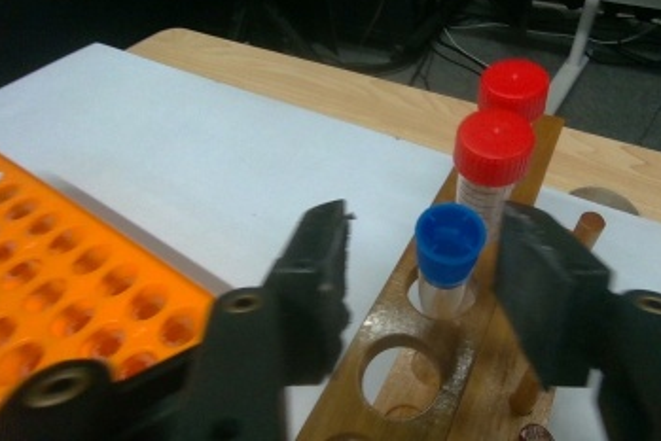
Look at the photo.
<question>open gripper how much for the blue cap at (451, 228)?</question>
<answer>about 15 millimetres</answer>
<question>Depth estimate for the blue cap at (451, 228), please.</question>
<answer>about 97 millimetres</answer>
